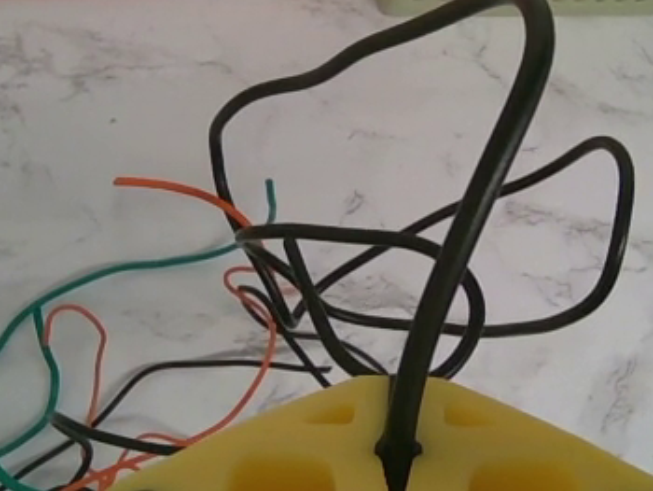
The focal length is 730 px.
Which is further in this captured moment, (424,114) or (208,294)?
(424,114)

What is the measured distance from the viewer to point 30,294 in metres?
0.311

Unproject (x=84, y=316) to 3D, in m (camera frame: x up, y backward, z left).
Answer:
(-0.029, -0.313, 0.099)

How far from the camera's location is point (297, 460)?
0.242ft

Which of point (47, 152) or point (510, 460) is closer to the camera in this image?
point (510, 460)

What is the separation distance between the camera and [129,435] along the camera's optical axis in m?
0.303

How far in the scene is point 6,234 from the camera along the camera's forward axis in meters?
0.316

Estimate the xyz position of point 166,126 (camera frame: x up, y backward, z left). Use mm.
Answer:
(57, -347, 74)

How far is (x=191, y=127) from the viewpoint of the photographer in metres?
0.349

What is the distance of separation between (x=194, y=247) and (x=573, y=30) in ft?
0.860

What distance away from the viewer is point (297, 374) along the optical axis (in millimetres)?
324

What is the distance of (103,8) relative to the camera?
1.176 ft

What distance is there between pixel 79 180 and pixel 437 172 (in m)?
0.171

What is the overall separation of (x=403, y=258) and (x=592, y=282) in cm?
10.4

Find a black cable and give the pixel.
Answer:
[474,215]

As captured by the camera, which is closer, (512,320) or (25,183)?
(25,183)

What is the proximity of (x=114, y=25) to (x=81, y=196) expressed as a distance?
91mm

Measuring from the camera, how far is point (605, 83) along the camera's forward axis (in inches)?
16.38
